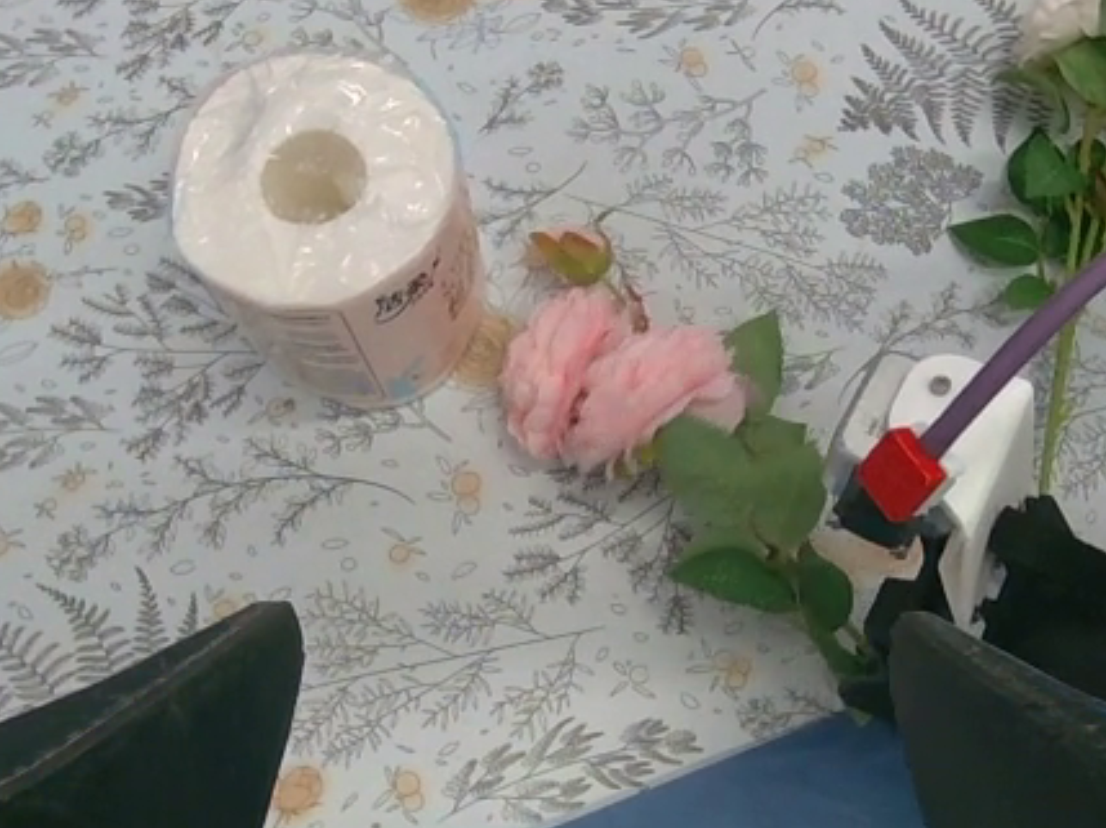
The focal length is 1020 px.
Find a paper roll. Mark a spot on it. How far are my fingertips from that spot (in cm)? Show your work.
Where the fingertips would meet: pixel (591, 632), depth ≈ 14.9 cm
Paper roll: pixel (326, 223), depth ≈ 36.9 cm
Ahead = object depth - fingertip depth = 36.9 - 14.9 = 22.0 cm
Right of the fingertips ≈ -9.9 cm
Down from the fingertips ≈ -12.3 cm
Total distance = √(ahead² + right² + down²) = √(22.0² + (-9.9)² + (-12.3)²) = 27.1 cm
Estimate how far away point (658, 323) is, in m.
0.472
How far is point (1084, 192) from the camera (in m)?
0.469
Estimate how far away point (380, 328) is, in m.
0.384
